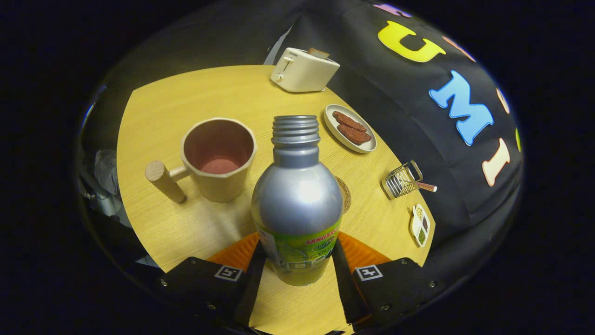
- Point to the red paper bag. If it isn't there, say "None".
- None
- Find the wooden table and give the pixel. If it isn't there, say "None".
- 186,102
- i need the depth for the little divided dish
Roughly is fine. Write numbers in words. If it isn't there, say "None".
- Thirty-four centimetres.
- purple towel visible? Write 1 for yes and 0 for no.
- 0
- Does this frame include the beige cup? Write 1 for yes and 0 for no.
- 1
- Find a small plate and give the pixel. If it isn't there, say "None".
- 349,128
